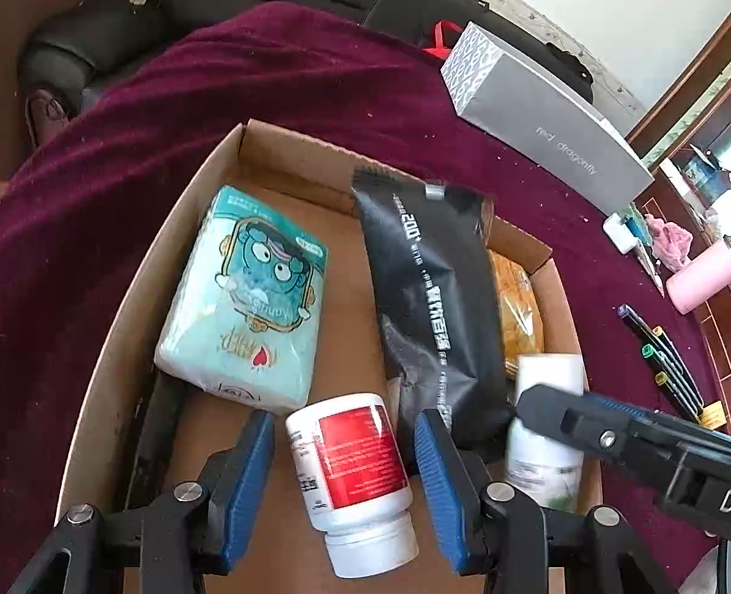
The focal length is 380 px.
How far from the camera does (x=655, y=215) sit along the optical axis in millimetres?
1109

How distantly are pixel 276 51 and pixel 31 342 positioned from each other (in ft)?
1.00

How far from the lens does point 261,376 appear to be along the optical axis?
0.11 meters

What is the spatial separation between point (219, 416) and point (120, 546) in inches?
2.65

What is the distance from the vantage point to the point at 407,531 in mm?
97

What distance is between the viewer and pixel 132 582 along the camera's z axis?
7.7 centimetres

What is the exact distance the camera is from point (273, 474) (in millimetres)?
118

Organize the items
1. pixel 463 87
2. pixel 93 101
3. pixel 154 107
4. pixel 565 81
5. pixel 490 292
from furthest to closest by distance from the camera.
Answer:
pixel 565 81 → pixel 93 101 → pixel 463 87 → pixel 154 107 → pixel 490 292

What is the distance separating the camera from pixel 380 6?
1.01 m

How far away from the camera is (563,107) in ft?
1.13

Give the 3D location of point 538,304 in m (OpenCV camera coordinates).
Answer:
(0.106, 0.003, 0.213)

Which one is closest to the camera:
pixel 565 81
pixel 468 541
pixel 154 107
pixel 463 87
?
pixel 468 541

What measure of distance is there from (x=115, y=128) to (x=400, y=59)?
15.20 inches

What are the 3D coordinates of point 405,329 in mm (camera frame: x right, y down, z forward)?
(15, 12, 145)

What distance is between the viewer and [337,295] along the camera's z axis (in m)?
0.17

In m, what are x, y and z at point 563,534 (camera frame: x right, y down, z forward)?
(0.046, 0.052, 0.063)

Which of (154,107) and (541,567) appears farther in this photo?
(154,107)

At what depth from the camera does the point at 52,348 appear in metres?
0.10

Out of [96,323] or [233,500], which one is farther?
[96,323]

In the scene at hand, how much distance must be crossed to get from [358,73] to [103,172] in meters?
0.26

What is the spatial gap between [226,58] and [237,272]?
0.24m

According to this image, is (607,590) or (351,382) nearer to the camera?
(607,590)

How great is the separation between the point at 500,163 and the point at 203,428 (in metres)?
0.36
